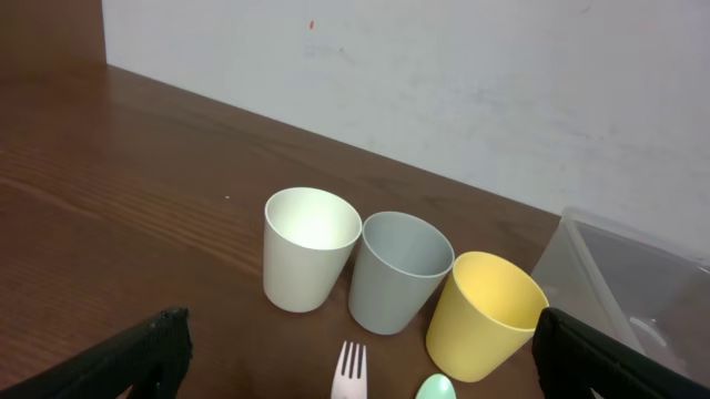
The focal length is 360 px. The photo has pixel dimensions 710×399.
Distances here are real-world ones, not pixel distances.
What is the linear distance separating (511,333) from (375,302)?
0.098 metres

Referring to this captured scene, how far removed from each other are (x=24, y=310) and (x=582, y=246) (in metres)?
0.441

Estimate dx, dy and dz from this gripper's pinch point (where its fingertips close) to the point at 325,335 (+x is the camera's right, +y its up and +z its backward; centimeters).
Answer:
(-2.5, -7.6, -19.6)

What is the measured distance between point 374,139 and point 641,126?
1.321 ft

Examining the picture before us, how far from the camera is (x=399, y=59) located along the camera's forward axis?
1.798 feet

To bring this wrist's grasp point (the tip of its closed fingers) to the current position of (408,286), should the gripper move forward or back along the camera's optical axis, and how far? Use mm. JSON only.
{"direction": "forward", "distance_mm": 163}

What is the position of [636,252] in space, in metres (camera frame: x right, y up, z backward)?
(0.310, -0.058, -0.396)

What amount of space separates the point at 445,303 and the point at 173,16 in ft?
2.006

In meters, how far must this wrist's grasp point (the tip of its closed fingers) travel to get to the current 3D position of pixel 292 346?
0.202

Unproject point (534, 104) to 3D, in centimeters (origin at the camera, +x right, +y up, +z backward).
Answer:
(26.8, 14.4, -54.2)

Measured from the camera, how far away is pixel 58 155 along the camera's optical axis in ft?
1.269

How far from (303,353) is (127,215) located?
0.711 feet

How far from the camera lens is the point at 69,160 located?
15.23 inches

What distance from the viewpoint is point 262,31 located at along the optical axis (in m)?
0.568

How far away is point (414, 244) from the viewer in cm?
32.0

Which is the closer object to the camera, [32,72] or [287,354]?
[287,354]

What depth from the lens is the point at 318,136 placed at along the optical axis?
62.5 centimetres

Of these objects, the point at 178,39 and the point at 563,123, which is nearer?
the point at 563,123

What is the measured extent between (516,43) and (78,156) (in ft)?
1.887

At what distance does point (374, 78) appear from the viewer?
56.8 cm

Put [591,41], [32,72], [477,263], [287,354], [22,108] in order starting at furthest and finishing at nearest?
[32,72]
[591,41]
[22,108]
[477,263]
[287,354]

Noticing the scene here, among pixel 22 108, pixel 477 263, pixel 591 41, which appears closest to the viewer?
pixel 477 263

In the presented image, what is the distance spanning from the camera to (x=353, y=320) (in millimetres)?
311

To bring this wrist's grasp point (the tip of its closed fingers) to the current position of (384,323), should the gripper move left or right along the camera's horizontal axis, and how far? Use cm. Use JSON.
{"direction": "right", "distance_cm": 2.3}

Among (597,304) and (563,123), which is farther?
(563,123)

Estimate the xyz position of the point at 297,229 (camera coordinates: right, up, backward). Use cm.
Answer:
(-5.3, -2.6, -32.0)

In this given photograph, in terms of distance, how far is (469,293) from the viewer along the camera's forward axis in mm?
313
